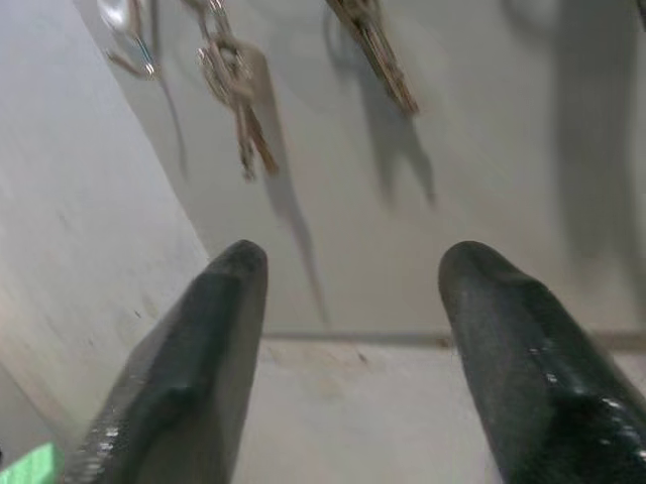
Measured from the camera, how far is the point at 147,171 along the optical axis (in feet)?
0.870

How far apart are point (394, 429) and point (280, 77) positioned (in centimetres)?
18.7

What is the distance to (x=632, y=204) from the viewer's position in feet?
0.354

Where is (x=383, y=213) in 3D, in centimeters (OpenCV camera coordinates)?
(2.3, -0.9, 15.8)

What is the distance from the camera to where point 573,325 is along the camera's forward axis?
0.212ft

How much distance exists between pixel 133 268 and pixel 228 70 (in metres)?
0.250

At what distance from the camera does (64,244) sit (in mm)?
451

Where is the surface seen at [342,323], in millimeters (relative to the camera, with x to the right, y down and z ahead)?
(10, 44, 208)

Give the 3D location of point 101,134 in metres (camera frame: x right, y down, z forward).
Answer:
(-0.155, -0.071, 0.283)

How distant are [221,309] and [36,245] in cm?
58.7

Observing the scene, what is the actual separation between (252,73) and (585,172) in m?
0.125

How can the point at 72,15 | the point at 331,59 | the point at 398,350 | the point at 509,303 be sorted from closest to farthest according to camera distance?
1. the point at 509,303
2. the point at 331,59
3. the point at 398,350
4. the point at 72,15

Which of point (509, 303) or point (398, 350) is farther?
point (398, 350)

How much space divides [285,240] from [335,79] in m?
0.086

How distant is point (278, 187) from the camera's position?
18.9 centimetres

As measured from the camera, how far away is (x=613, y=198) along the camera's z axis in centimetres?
11.0

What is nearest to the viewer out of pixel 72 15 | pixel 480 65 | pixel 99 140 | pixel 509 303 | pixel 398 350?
pixel 509 303

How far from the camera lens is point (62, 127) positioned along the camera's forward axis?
32.0 cm

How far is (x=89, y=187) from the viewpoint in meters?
0.337

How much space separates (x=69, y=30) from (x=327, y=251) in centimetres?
21.6

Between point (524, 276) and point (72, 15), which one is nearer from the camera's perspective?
point (524, 276)

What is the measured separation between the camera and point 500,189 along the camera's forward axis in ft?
0.415

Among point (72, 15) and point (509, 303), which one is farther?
point (72, 15)
